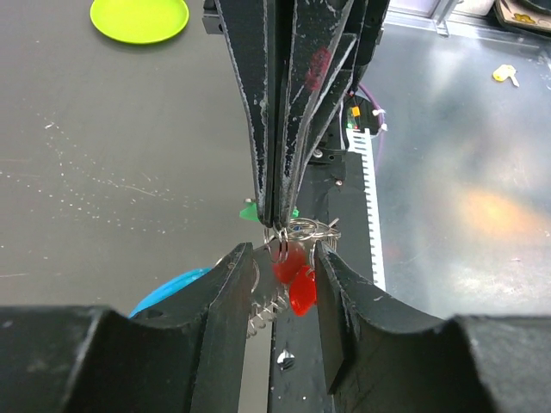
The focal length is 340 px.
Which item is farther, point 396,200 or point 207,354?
point 396,200

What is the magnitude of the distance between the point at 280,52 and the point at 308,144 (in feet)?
0.151

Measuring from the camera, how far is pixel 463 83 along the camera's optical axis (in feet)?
1.953

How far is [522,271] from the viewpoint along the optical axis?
0.432 metres

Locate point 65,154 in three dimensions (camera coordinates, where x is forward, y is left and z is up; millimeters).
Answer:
(423, 273, 67)

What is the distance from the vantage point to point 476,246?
0.440m

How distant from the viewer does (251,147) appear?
11.4 cm

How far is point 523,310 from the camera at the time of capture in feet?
1.333

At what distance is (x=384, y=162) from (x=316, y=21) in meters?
0.417

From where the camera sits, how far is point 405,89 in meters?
0.566

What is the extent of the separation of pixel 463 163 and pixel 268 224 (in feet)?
1.566

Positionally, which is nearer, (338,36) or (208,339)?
(208,339)

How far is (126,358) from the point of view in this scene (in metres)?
0.039

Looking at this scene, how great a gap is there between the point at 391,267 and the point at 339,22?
36.1 cm

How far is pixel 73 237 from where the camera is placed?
37.6 cm

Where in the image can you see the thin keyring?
(300,228)

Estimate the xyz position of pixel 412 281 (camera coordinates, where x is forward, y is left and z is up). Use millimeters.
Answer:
(405, -161, -90)

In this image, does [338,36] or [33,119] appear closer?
[338,36]
